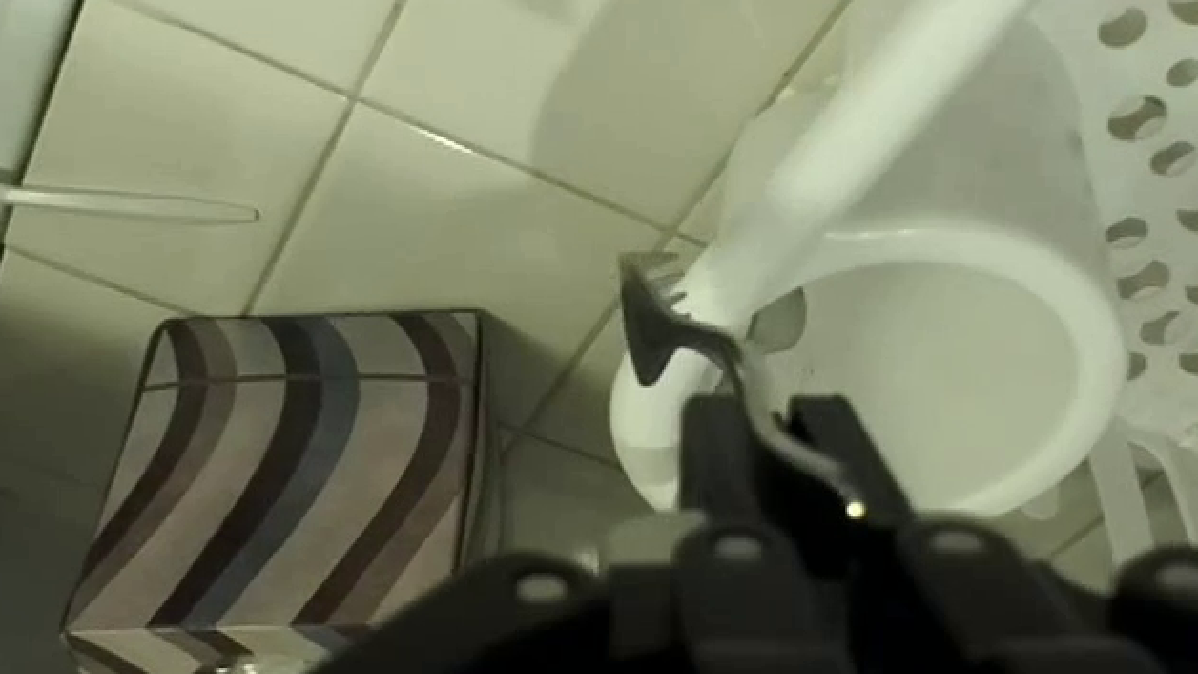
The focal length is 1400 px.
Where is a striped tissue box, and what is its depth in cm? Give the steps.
Location: (292, 506)
Edges: (91, 547), (471, 535)
Size in pixels = √((471 - 91)² + (547 - 535)²) = 380 px
Actual size ≈ 11.4 cm
Depth = focal length × actual size / size in pixels = 1400 × 11.4 / 380 = 42.0 cm
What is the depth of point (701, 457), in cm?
15.6
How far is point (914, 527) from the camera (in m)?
0.13
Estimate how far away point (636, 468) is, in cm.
36.4
